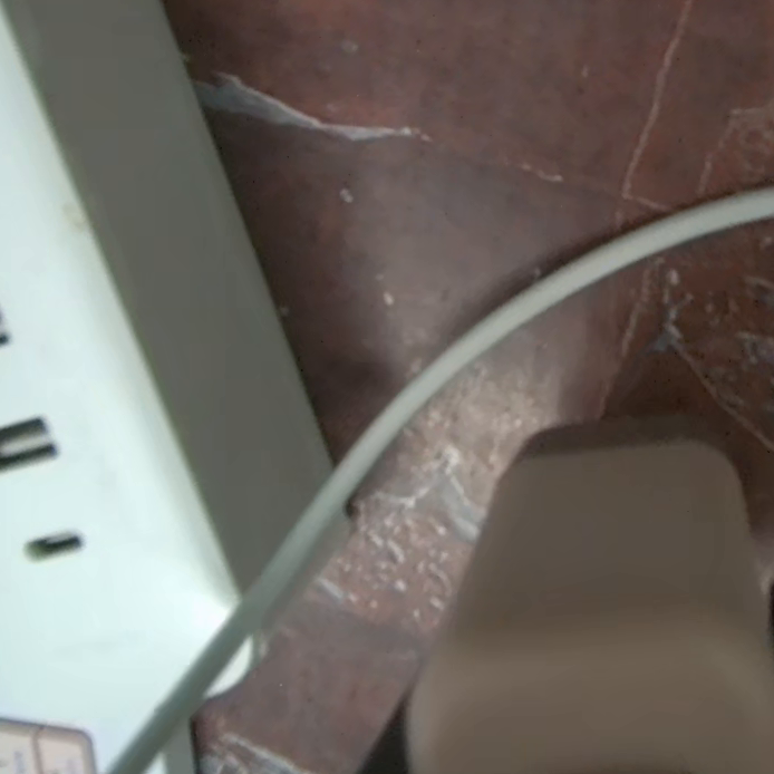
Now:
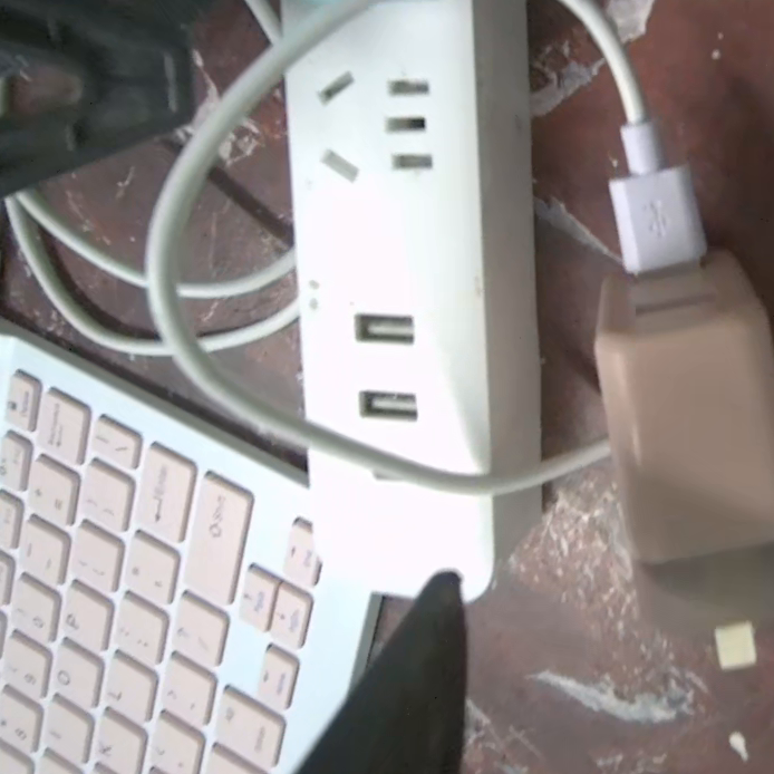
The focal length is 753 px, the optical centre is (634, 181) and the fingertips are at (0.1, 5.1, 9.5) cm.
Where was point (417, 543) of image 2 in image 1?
[130, 627]
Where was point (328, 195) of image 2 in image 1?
out of view
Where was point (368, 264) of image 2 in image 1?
out of view
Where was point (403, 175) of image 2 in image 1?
out of view
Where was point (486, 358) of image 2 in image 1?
[129, 323]
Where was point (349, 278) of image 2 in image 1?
out of view
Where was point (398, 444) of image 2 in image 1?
[47, 499]
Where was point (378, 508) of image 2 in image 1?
[56, 596]
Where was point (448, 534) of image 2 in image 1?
[168, 600]
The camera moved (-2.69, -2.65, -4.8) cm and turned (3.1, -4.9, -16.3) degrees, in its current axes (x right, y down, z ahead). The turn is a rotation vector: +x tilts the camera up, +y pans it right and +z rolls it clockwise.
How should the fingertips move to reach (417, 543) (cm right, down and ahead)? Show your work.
Same point in image 1: (130, 627)
Lens distortion: small
With the camera's turn undone = (130, 627) rotated by (-3.1, 4.9, 16.3) degrees = (101, 507)
Parallax in x = 101 − 417 = -316 px
Pixels from centre = 101 − 634 = -533 px
Depth = (focal length × move right − pixels from centre × move ahead) / parallax = (753 × (-2.69) − (-533) × (-4.8)) / (-316) = (-2025.57 − 2558.4) / (-316) = -4583.97 / (-316) = 14.5 cm
Right of the camera ≈ -4.2 cm
Down from the camera ≈ 6.5 cm
Offset = (right, down, depth) − fingertips = (-4.2, 6.5, 14.5) − (0.1, 5.1, 9.5) = (-4.3, 1.4, 5.0) cm
Is that point where the fingertips would close? no
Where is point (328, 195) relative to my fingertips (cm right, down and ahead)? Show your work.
Same point in image 1: out of view, so can't triangulate
Estimated depth ≈ 14.5 cm
Right of the camera = (x − centre x) × depth / focal length = (328 − 634) × 14.5 / 753 = -5.9 cm
Down from the camera = (y − centre y) × depth / focal length = (195 − 181) × 14.5 / 753 = 0.3 cm
Offset = (right, down, depth) − fingertips = (-5.9, 0.3, 14.5) − (0.1, 5.1, 9.5) = (-6.0, -4.8, 5.0) cm
Is that point where the fingertips would close? no
